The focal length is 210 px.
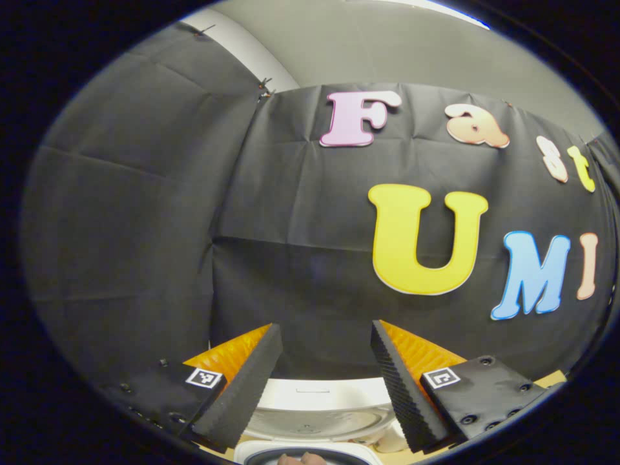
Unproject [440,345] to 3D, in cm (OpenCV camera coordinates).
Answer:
(39.9, 40.4, 45.2)

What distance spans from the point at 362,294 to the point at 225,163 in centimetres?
76.7

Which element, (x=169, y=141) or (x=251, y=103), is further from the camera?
(x=251, y=103)

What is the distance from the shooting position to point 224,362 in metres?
0.09

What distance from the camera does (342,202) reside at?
25.35 inches

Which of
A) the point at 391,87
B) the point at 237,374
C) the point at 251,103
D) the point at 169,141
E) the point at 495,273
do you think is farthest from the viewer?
the point at 251,103

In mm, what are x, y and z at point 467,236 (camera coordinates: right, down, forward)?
(461, 12, 476)

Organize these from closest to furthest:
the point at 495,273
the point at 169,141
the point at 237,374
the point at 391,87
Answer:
the point at 237,374
the point at 495,273
the point at 169,141
the point at 391,87

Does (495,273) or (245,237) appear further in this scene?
(245,237)

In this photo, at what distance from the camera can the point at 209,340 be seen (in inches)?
26.83

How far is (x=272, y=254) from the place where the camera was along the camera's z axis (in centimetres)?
67.4

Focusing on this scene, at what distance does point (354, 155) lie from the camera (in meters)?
0.67

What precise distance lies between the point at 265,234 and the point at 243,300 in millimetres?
281

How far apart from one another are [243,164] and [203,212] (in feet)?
0.94

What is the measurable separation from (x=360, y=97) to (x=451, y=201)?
64.5 cm

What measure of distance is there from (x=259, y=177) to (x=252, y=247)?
0.32 meters

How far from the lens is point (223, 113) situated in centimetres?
70.8

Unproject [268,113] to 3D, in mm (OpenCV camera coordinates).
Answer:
(-225, -680, 871)

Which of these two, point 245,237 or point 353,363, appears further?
point 245,237

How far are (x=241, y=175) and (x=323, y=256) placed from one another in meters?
0.51

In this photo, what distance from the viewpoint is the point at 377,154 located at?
640mm

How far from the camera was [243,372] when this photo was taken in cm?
7.8

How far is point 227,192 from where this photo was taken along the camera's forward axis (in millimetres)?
782
